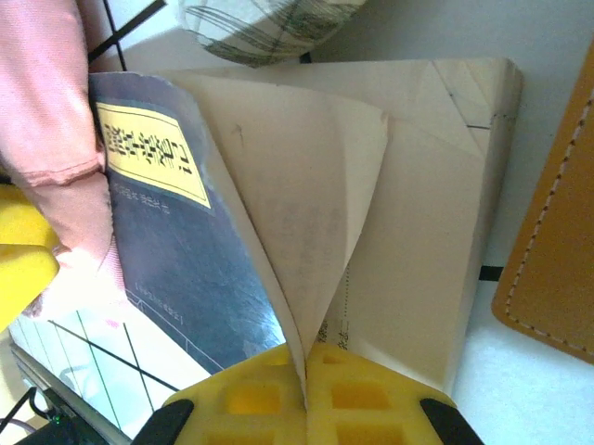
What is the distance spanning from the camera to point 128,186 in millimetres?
165

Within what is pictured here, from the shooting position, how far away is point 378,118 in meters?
0.081

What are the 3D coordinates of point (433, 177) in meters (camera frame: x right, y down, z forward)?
(0.029, -0.010, 0.077)

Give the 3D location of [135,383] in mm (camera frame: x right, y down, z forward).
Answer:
(-128, 124, 288)

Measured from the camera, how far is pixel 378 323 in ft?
0.313

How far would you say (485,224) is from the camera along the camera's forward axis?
0.264 feet

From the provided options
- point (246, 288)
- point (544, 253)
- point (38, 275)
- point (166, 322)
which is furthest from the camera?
point (166, 322)

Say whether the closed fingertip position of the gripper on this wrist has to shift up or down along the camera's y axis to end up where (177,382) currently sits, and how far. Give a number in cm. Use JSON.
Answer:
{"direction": "down", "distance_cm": 6.5}

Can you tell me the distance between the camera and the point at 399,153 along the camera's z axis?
8.1 cm

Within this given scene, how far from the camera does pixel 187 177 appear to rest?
0.125m

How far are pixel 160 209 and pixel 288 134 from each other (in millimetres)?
79

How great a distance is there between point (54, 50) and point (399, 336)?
173mm

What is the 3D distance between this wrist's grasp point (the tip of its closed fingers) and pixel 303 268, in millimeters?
24

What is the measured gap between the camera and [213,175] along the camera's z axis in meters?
0.112

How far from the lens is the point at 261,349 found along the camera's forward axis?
13.7cm

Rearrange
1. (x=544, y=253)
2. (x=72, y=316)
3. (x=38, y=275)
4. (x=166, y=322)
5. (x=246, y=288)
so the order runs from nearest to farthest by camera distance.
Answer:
(x=544, y=253)
(x=246, y=288)
(x=38, y=275)
(x=166, y=322)
(x=72, y=316)

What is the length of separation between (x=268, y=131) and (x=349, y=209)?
0.032 meters

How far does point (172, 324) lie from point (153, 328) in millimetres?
53

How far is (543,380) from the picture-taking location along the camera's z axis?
0.088 meters

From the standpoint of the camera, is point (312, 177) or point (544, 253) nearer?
point (544, 253)

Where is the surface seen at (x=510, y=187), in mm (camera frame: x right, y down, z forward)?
(47, -9, 81)

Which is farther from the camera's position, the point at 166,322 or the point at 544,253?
the point at 166,322

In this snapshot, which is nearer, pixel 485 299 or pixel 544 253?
pixel 544 253

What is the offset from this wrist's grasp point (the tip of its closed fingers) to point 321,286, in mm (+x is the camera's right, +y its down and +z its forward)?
(4, -19, 0)

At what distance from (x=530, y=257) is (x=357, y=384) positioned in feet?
0.138

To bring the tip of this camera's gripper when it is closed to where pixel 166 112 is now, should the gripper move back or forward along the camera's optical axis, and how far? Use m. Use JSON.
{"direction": "forward", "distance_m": 0.026}
